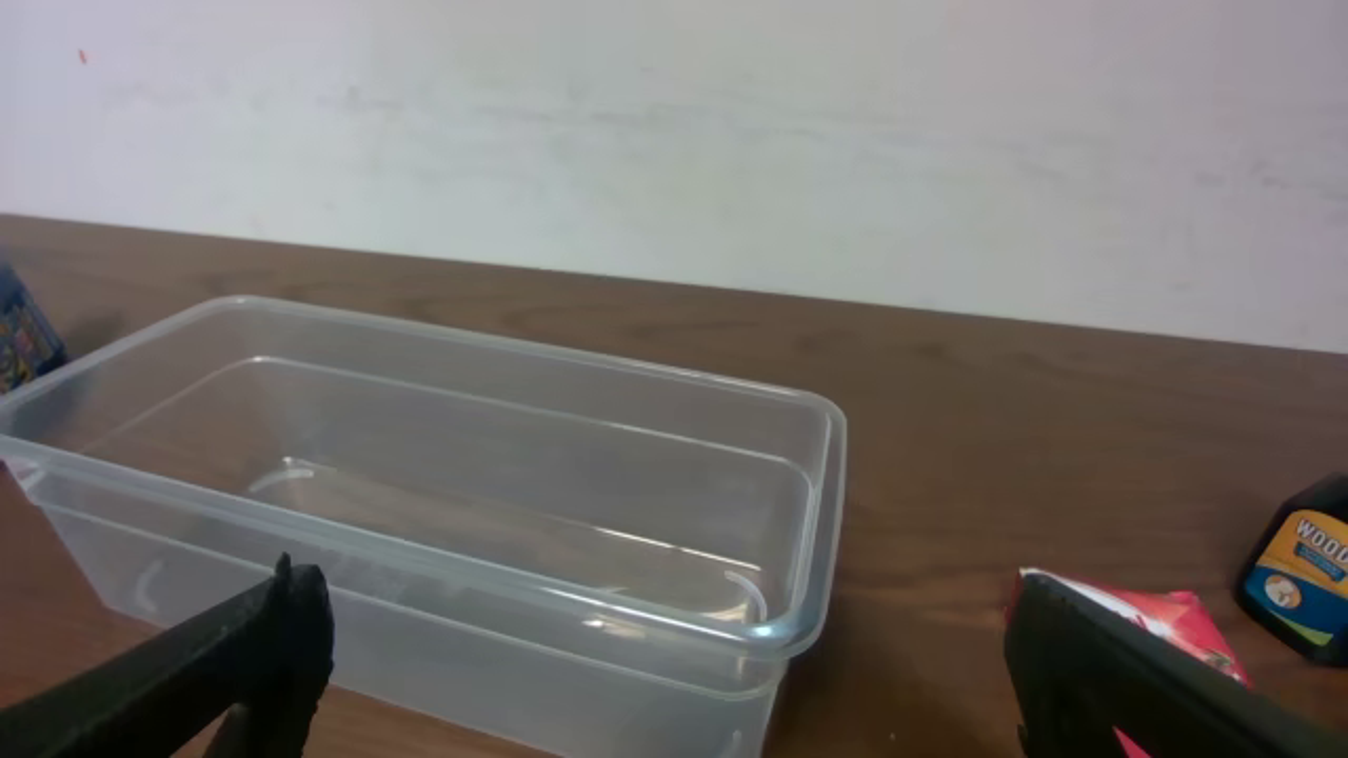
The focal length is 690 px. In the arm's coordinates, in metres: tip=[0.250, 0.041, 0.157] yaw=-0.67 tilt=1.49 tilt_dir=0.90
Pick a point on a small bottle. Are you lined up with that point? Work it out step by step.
Small bottle: pixel (1302, 569)
Spot straight below the gripper: below the picture
Gap right in the picture ≈ 0.267 m
Gap up in the picture ≈ 0.150 m
Picture right, in the arm's axes = (cos(yaw), sin(yaw)) = (cos(-0.67), sin(-0.67)) = (0.784, -0.621)
Picture up, in the arm's axes = (-sin(yaw), cos(yaw)) = (0.621, 0.784)
Move = gap right * picture right + gap up * picture up = 0.267 * (0.784, -0.621) + 0.150 * (0.621, 0.784) = (0.302, -0.048) m
Goal = tip + move = (0.250, 0.041) + (0.302, -0.048) = (0.552, -0.007) m
Length of the move = sqrt(0.302^2 + (-0.048)^2) = 0.306 m
Lined up (within 0.02 m)? 0.306 >= 0.02, so no
